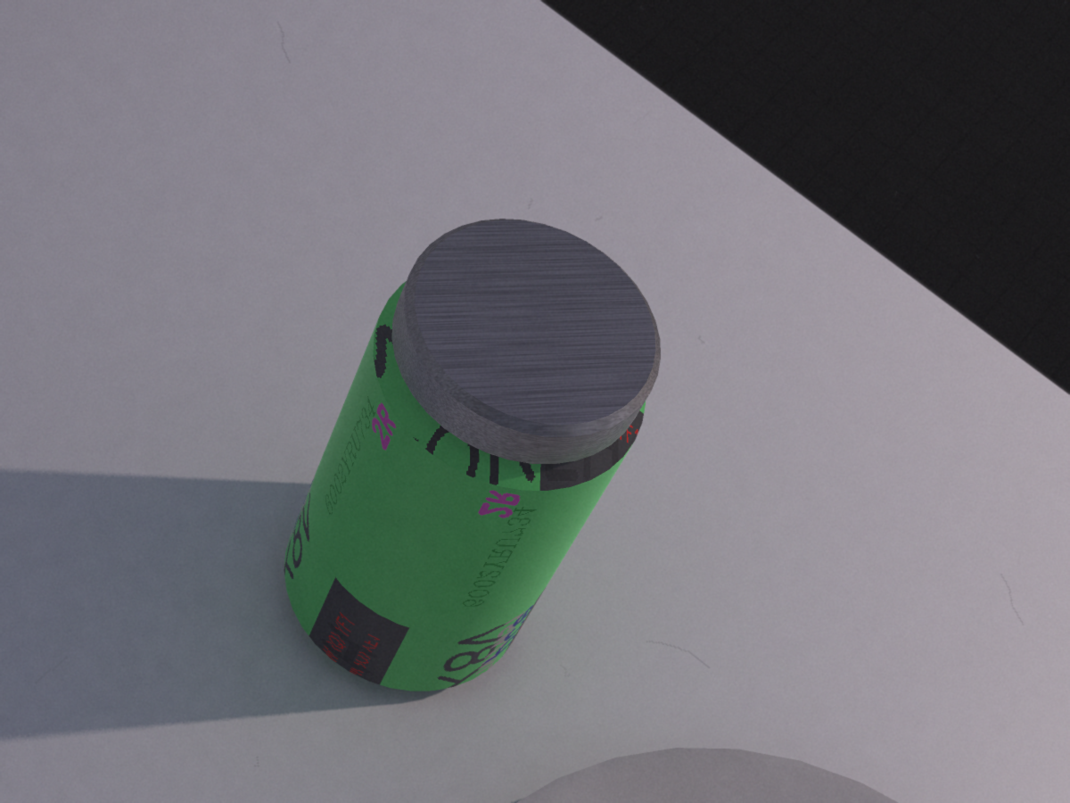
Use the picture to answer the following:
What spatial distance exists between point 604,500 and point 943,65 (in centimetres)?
143.5

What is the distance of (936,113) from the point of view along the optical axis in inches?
76.20

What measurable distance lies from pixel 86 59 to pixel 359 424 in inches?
8.36

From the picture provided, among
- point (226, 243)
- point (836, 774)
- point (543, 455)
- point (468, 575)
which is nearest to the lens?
point (543, 455)

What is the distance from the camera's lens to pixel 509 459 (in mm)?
482

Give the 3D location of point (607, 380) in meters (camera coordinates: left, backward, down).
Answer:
(-0.016, -0.487, -0.005)

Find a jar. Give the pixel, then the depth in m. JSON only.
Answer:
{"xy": [470, 451], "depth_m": 0.485}

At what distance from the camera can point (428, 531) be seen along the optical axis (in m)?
0.506

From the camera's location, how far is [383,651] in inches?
21.66

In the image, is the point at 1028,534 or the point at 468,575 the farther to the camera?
the point at 1028,534

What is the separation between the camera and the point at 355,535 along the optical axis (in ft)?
1.722

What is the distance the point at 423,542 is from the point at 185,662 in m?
0.086

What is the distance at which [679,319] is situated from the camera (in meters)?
0.674

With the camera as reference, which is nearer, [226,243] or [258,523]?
[258,523]

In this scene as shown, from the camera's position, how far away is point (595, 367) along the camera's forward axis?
488mm

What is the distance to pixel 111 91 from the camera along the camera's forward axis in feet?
2.156

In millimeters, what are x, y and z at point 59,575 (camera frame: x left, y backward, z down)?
(123, -560, 45)
